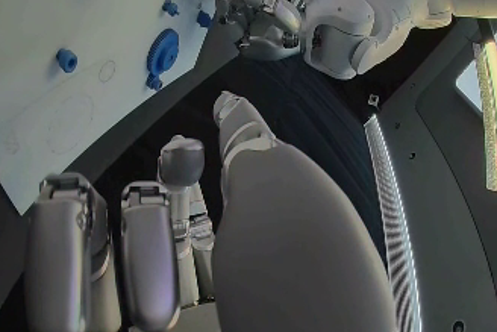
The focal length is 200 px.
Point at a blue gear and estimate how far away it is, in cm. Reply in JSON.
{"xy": [162, 53], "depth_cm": 26.1}
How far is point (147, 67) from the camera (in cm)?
26.2
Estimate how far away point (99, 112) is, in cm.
22.2
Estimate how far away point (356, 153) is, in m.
2.100
